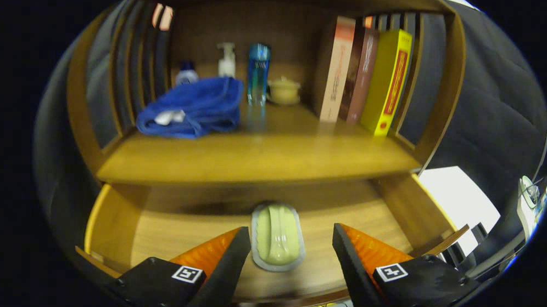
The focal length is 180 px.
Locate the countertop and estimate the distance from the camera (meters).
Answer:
(263, 157), 0.245 meters

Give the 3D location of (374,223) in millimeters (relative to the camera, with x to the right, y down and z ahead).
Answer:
(190, 154, 278)

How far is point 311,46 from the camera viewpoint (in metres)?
0.42

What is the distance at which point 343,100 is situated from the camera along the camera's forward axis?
15.13 inches

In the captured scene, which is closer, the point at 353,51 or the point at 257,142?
the point at 257,142

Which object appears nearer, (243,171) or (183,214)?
(243,171)

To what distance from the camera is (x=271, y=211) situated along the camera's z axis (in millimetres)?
278

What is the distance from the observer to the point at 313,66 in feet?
1.50

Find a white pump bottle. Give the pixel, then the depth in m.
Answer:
(227, 61), 0.394 m

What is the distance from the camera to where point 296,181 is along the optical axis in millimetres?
212

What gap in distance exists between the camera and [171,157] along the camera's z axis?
0.747 ft

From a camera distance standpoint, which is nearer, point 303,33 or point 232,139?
point 232,139

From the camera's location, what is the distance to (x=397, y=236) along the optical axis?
9.62 inches

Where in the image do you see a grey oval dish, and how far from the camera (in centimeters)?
[277, 236], 23.8 centimeters

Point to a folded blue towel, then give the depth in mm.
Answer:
[193,107], 270 mm

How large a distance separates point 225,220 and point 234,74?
40.0 centimetres

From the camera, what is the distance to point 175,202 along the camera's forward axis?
0.965 ft

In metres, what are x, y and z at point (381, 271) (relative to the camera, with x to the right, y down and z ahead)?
(0.051, 0.067, 0.057)

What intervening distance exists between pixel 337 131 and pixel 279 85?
0.636 ft

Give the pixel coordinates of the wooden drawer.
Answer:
(115, 228)

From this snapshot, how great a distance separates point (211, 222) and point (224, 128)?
18.4 centimetres

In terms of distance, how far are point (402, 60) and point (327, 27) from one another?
0.685 feet

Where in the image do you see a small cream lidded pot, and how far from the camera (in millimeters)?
(284, 91), 417 millimeters
